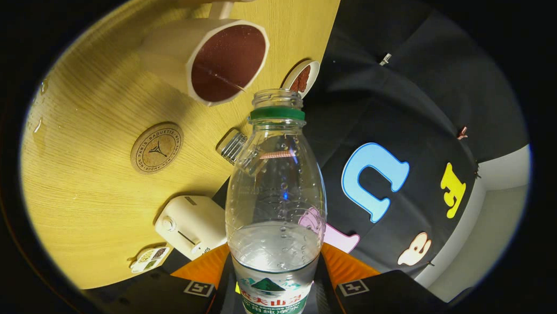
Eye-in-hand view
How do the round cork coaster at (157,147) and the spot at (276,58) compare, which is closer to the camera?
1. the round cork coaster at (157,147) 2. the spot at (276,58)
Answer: 1
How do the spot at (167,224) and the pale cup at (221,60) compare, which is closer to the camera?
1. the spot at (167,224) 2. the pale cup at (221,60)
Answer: 2
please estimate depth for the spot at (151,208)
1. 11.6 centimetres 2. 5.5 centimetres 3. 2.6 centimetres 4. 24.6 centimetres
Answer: 4
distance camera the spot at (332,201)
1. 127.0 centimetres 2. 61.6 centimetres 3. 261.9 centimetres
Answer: 2
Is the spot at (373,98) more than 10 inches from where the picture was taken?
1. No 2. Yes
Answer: 2
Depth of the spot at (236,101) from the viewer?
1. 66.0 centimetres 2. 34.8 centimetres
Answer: 2
